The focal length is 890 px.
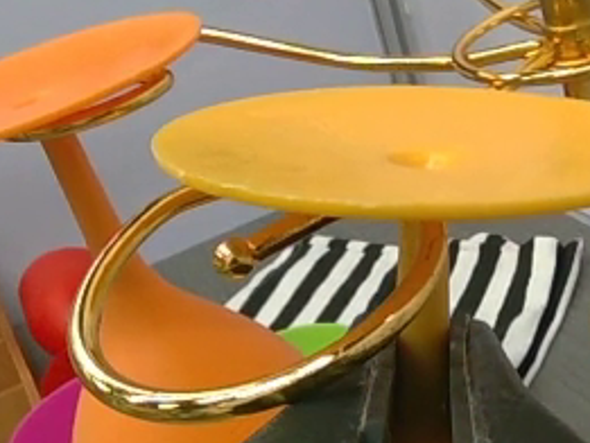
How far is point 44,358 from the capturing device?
2.593 feet

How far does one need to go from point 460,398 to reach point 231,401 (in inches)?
1.08

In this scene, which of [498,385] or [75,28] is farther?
[75,28]

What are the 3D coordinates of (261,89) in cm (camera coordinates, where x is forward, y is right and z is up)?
(95.3, -3.3, 13.9)

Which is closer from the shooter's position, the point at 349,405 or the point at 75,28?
the point at 349,405

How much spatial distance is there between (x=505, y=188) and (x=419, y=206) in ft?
0.040

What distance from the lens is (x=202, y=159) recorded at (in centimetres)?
11.9

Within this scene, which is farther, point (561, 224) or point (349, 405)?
point (561, 224)

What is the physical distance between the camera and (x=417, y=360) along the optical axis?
0.389ft

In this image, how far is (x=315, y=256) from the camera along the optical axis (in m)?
0.801

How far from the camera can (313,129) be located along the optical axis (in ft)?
0.447

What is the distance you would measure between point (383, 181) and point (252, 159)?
0.019 metres

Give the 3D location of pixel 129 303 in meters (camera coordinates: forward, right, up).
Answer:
(0.211, -0.037, -0.019)

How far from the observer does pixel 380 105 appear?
5.86 inches

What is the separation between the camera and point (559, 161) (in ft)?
0.381

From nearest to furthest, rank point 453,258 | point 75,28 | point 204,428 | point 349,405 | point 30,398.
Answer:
point 349,405 → point 204,428 → point 30,398 → point 453,258 → point 75,28

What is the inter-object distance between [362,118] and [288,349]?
9.9 centimetres

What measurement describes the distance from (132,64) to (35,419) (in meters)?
0.274

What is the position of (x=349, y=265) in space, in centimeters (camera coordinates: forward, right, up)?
(77.0, 4.8, -3.8)

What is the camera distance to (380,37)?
0.977 m

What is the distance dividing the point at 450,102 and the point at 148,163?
0.804 m

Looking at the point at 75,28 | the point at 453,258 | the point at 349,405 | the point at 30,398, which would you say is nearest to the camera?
the point at 349,405

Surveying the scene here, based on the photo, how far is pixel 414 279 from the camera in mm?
116
